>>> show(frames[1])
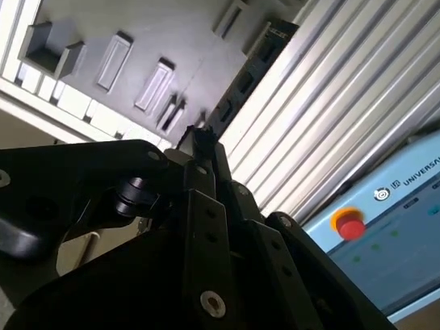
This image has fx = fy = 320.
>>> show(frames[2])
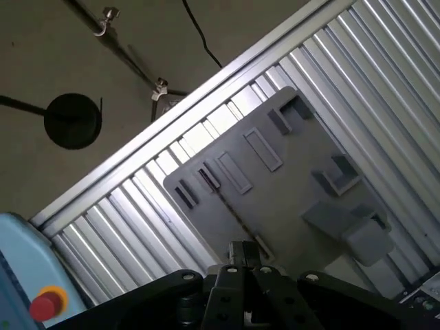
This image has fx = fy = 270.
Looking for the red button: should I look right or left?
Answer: Left
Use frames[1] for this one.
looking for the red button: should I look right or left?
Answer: Right
